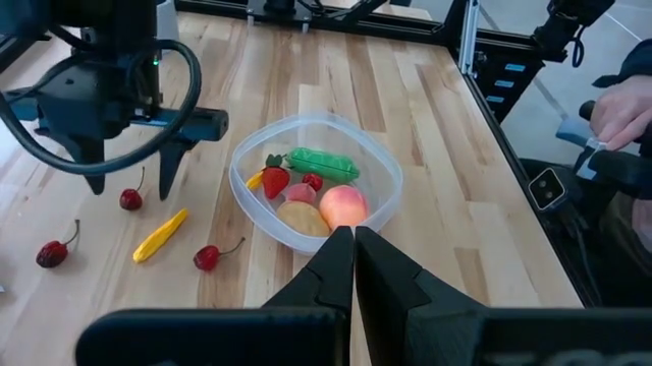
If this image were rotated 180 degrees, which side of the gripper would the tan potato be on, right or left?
Right.
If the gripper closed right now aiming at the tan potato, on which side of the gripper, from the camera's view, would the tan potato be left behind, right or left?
Left.
